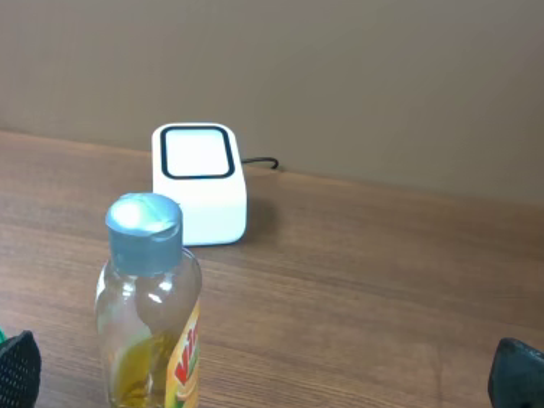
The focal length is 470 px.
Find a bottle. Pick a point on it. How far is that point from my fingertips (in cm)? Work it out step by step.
Where the fingertips would meet: pixel (264, 360), depth ≈ 9.5 cm
Bottle: pixel (149, 286), depth ≈ 19.7 cm
Forward = object depth - fingertip depth = 19.7 - 9.5 = 10.2 cm
Right of the fingertips ≈ -4.8 cm
Down from the fingertips ≈ 0.6 cm
Total distance = √(forward² + right² + down²) = √(10.2² + (-4.8)² + 0.6²) = 11.3 cm
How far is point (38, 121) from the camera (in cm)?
70.0
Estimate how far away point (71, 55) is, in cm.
64.3
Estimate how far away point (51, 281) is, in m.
0.399
